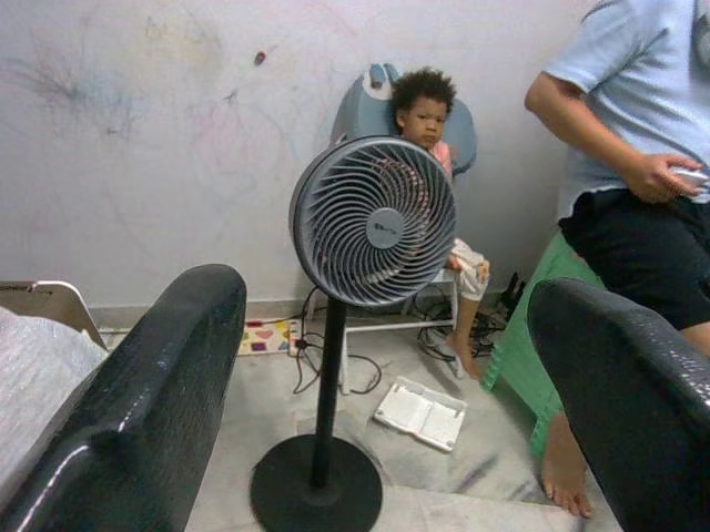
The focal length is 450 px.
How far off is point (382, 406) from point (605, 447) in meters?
1.23

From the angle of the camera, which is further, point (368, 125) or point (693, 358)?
point (368, 125)

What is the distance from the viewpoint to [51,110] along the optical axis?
112.6 cm

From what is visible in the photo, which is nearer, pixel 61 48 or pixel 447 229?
pixel 447 229

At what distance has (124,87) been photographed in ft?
3.83

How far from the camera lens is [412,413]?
1.24 meters

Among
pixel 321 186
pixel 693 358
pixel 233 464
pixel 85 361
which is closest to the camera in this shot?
pixel 693 358

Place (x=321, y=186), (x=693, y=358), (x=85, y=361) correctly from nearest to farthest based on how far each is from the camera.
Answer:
1. (x=693, y=358)
2. (x=85, y=361)
3. (x=321, y=186)

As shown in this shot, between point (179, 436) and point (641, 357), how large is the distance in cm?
7.0

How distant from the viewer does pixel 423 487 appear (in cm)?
106.1

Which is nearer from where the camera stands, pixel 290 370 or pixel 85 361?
pixel 85 361

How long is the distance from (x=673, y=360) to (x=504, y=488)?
1.21 m

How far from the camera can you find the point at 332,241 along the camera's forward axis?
2.222ft

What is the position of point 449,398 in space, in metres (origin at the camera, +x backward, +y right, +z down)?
(-1.299, 0.261, 0.386)

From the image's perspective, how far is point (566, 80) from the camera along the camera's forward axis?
1.02m

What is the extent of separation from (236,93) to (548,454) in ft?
4.16

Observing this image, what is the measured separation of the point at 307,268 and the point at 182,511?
59.8 cm

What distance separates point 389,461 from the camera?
43.64 inches

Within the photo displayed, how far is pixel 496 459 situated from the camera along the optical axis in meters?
1.18

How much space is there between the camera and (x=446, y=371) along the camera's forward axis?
1.47m

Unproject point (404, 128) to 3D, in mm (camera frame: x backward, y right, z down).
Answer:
(-1331, 133, -404)

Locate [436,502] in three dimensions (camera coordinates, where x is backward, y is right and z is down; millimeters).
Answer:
(-1031, 178, 547)

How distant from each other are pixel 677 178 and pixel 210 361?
1.09 m
